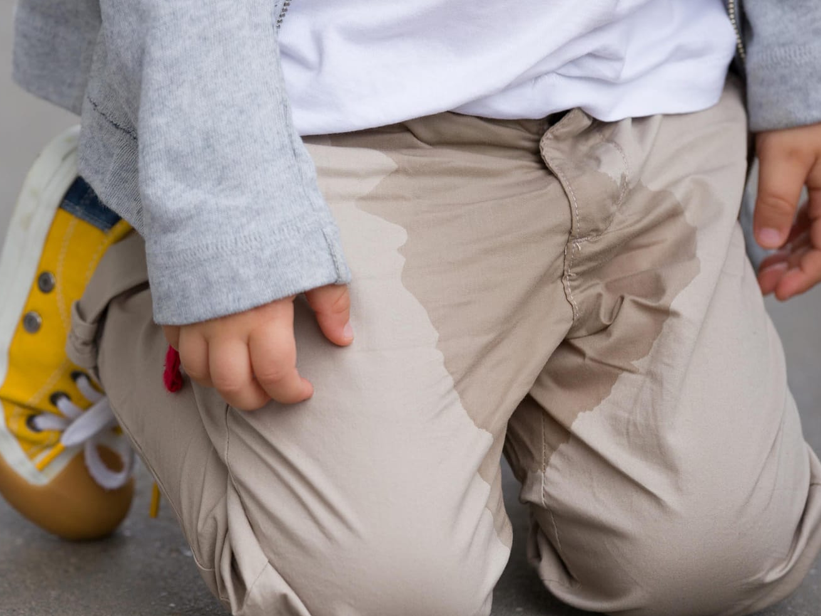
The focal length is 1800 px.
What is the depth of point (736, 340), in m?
0.63
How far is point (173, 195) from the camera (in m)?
0.57
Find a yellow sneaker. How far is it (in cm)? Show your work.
Pixel: (33, 366)
Edges: (44, 149), (54, 532)
Size in pixels = sqrt((54 - 44)**2 + (532 - 149)**2) = 383 px
Actual size ~ 15.0 cm
Depth = focal length * actual size / size in pixels = 1800 * 15.0 / 383 = 70.5 cm
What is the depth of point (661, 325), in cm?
62.4
